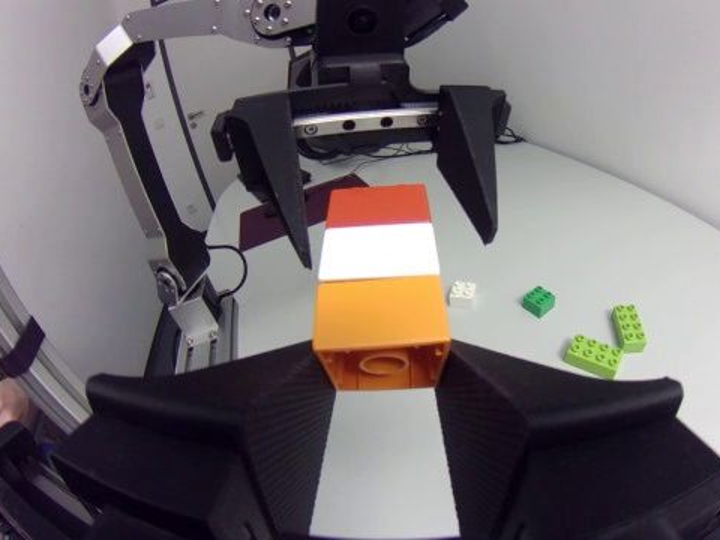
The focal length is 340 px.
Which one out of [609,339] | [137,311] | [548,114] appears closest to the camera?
[609,339]

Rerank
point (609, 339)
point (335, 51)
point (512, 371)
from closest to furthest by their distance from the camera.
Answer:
point (512, 371) → point (335, 51) → point (609, 339)

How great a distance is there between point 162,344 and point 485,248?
1847 mm

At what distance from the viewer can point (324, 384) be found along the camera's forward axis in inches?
3.31

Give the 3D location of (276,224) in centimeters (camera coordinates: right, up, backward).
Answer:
(-20.1, 10.8, -80.2)

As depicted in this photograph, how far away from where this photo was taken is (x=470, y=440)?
0.202 feet

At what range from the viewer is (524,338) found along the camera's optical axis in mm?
368

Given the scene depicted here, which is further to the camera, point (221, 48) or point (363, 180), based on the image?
point (221, 48)

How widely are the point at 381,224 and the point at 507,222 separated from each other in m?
0.554

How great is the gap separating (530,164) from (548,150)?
142 millimetres

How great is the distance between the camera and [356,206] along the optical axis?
0.103m

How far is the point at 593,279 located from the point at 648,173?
0.407m

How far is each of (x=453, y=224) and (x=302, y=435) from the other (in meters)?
0.595

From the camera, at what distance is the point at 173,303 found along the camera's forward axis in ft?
1.362

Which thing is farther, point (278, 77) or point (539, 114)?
point (278, 77)

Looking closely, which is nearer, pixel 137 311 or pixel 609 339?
pixel 609 339

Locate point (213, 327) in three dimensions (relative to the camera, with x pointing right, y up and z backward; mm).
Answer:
(-209, -83, -452)

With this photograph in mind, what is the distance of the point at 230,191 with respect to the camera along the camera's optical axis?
116.5 cm

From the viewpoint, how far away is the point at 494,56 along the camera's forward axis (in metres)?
0.886

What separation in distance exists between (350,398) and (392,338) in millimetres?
318

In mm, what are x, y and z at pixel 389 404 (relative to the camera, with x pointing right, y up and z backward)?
(29, -144, -346)

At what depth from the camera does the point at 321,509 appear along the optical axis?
0.261 m

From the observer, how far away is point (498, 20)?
30.31 inches
